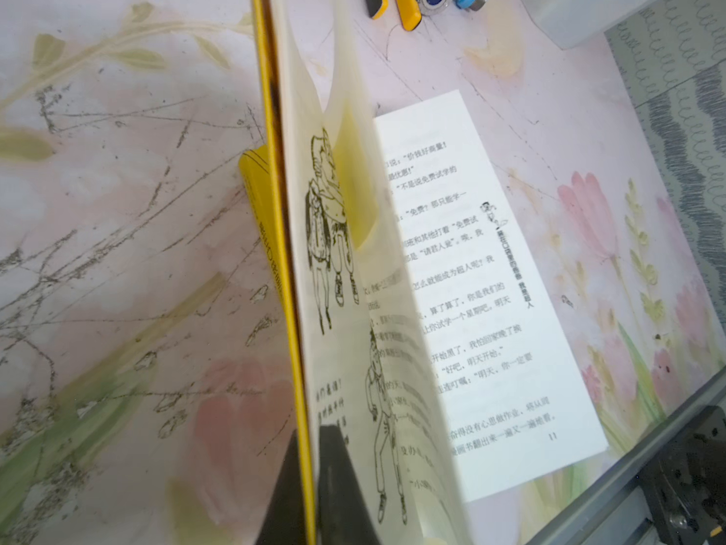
true distance pixel (548,41) to pixel (214,454) (millimeters)	555
nearest pick (pixel (548,41), pixel (214,454))	pixel (214,454)
distance camera to pixel (66,517) (millimeters)	119
3D dist pixel (24,66) to pixel (595,113) (millimeters)	582
estimated 3D distance, pixel (135,223) to pixel (66,517) (millimeters)	119
